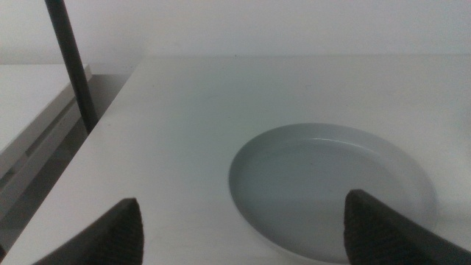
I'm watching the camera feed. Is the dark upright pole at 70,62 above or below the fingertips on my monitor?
above
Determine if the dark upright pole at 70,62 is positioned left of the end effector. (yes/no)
yes
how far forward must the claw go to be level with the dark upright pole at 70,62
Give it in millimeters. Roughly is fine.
308 mm
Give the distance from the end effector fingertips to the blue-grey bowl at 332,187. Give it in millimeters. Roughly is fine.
222 mm
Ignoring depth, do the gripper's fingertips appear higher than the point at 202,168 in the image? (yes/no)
no
